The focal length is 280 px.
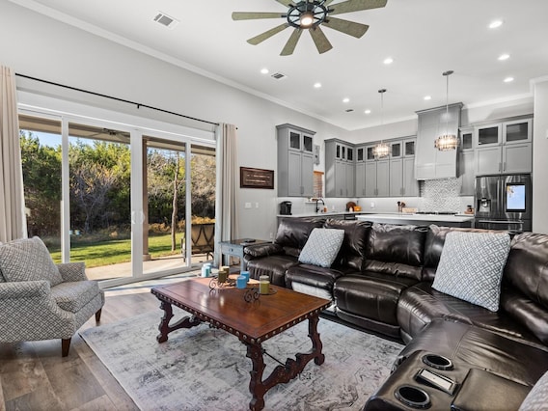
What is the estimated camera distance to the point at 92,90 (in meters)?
3.56

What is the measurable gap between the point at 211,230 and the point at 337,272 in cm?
284

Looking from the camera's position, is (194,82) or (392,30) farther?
(194,82)

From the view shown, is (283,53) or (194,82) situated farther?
(194,82)

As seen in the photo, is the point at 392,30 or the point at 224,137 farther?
the point at 224,137

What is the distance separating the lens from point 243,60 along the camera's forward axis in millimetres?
4436

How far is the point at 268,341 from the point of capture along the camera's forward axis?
7.99ft

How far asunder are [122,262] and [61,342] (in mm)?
1955

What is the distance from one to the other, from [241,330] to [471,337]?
1.29 meters

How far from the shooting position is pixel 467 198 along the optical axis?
6.71 metres

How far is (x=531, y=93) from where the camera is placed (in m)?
5.85

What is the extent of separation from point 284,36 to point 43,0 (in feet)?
9.20

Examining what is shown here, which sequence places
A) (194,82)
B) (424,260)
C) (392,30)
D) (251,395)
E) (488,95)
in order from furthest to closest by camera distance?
(488,95) → (194,82) → (392,30) → (424,260) → (251,395)

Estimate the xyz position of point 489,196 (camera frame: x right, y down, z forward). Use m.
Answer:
(4.25, -0.18, 5.79)

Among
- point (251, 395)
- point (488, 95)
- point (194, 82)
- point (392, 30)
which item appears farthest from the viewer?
point (488, 95)

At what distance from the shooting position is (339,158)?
7.69m

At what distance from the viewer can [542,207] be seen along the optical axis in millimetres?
5112

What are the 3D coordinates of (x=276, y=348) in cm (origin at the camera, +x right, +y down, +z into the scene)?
(1, 117, 232)

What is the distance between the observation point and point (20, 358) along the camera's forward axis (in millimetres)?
2083

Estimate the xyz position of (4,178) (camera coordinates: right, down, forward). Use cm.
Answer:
(-281, -28, 282)

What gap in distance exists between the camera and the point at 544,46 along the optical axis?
164 inches

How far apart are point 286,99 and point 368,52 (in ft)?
7.44

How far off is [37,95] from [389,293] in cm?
426
